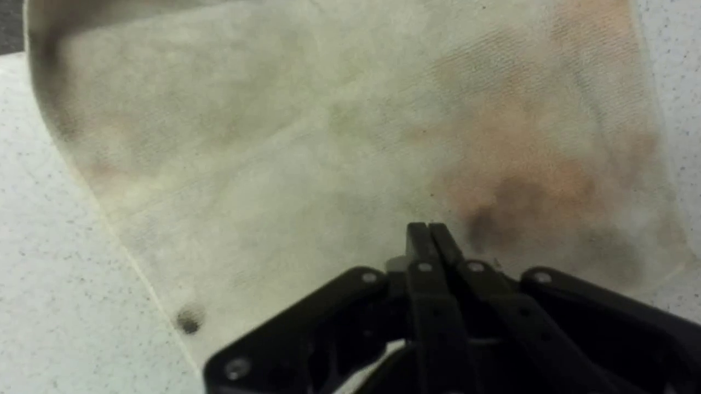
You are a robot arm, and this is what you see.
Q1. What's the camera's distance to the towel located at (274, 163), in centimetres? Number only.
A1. 21.6

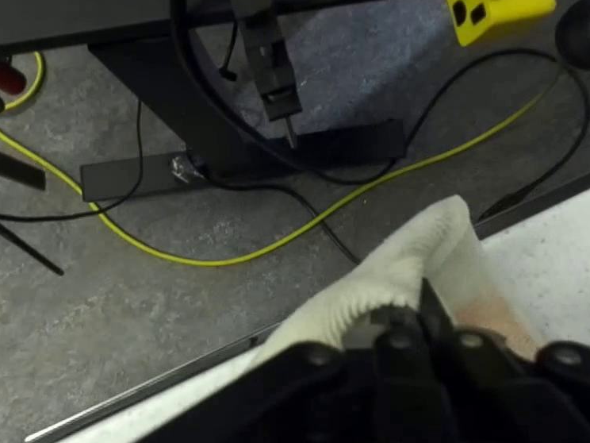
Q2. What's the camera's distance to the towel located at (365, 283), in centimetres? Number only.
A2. 15.9

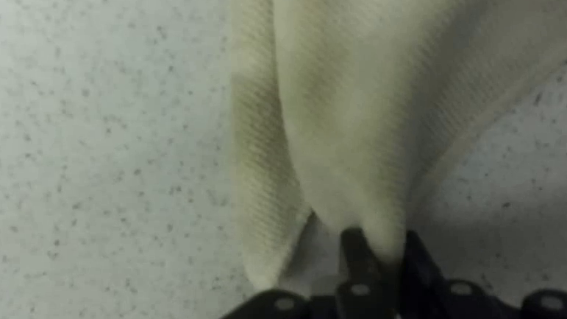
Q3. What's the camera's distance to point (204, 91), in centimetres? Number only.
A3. 17.2

